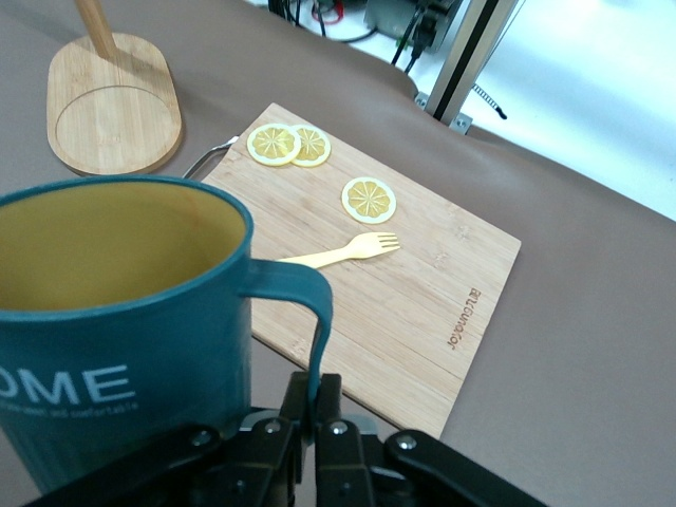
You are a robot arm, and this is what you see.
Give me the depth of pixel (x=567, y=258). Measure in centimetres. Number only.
46.8

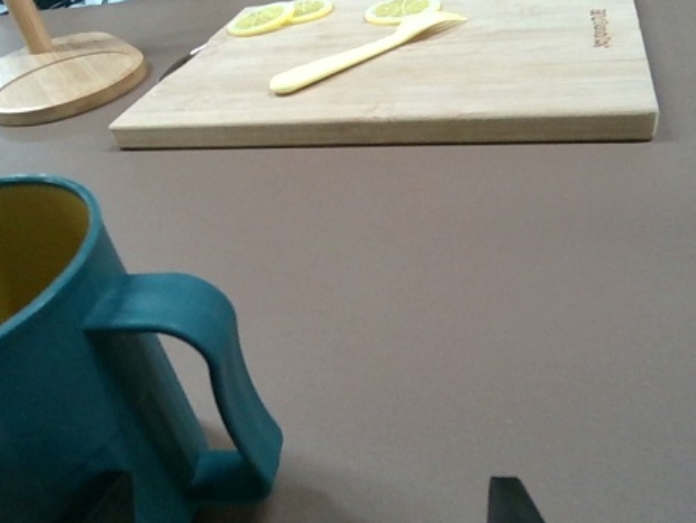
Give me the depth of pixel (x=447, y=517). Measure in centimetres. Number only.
16.9

